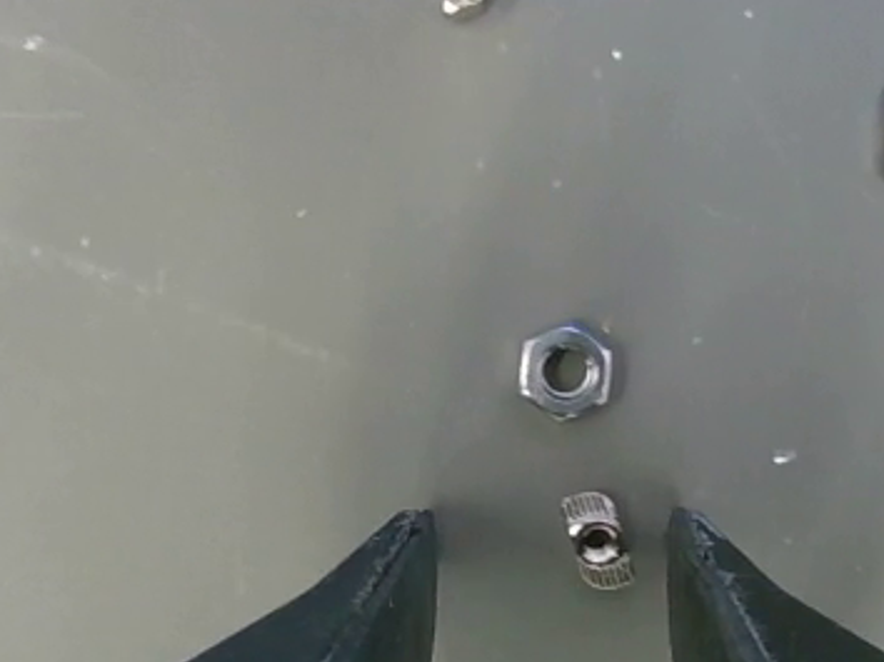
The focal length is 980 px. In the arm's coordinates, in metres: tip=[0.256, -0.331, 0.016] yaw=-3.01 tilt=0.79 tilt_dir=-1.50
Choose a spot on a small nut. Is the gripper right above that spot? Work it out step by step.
Small nut: at (565, 363)
Spot straight below the gripper: (547, 529)
Gap right in the picture ~ 0.002 m
Gap up in the picture ~ 0.026 m
Picture right, in the arm's axes = (cos(yaw), sin(yaw)) = (cos(-3.01), sin(-3.01)) = (-0.991, -0.131)
Picture up, in the arm's axes = (-sin(yaw), cos(yaw)) = (0.131, -0.991)
Move = gap right * picture right + gap up * picture up = 0.002 * (-0.991, -0.131) + 0.026 * (0.131, -0.991) = (0.001, -0.026) m
Target = tip + move = (0.256, -0.331) + (0.001, -0.026) = (0.257, -0.357) m
Length of the move = sqrt(0.001**2 + (-0.026)**2) = 0.026 m
Lined up (within 0.02 m)? 0.026 >= 0.02, so no
